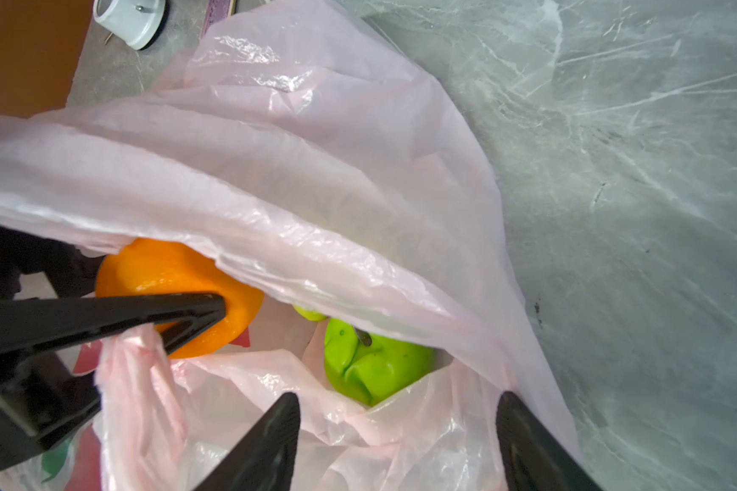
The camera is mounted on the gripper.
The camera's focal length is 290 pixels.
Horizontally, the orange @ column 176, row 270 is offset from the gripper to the left.
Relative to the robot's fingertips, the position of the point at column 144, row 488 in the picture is lower.
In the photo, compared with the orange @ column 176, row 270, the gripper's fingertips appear lower.
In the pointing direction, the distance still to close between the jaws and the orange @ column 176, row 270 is 2.0 inches.
